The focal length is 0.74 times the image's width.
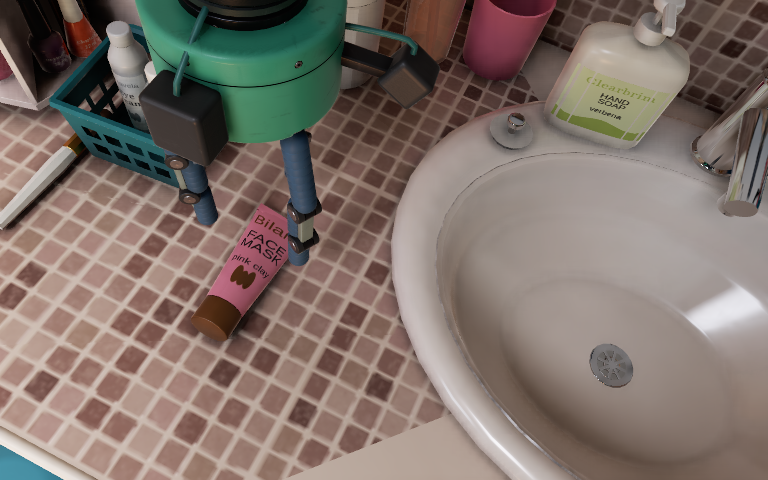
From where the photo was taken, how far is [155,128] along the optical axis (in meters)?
0.272

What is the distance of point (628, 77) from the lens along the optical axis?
506 millimetres

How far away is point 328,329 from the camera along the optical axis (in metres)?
0.468

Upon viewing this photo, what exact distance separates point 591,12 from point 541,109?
0.128m

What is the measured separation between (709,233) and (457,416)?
14.10 inches

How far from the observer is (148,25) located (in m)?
0.256

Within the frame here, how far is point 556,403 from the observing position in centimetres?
57.1

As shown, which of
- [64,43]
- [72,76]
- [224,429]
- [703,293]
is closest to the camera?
[224,429]

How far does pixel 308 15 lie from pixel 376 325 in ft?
0.893

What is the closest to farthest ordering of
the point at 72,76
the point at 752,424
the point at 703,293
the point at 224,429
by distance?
the point at 224,429 → the point at 72,76 → the point at 752,424 → the point at 703,293

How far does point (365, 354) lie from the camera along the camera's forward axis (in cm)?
46.1

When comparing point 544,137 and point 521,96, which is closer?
point 544,137

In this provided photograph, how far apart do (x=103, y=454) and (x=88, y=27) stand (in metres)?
0.374

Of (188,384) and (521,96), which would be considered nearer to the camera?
(188,384)

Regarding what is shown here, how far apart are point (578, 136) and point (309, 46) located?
39.5cm

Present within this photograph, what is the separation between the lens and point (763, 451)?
54.9cm

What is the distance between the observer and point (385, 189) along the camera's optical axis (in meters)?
0.542

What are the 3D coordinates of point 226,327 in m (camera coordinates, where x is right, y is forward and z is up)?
(-0.118, 0.431, -0.066)

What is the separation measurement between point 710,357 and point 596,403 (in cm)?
14.4

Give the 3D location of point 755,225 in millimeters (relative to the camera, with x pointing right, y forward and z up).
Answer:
(373, 576, 15)

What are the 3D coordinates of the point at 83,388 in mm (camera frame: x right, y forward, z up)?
(-221, 422, -109)

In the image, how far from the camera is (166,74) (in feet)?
0.868
